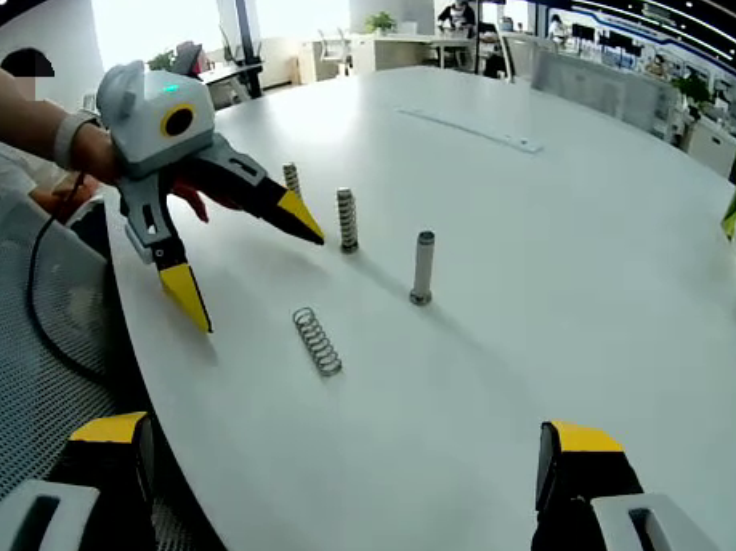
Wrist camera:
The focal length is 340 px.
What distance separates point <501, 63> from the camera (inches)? About 127.8 in.
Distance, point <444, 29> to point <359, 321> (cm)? About 470.6 cm.
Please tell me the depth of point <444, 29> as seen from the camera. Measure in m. About 3.501 m.
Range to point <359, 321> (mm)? About 242 mm.
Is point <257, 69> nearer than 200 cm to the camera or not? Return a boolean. True
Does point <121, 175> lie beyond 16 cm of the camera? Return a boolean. True
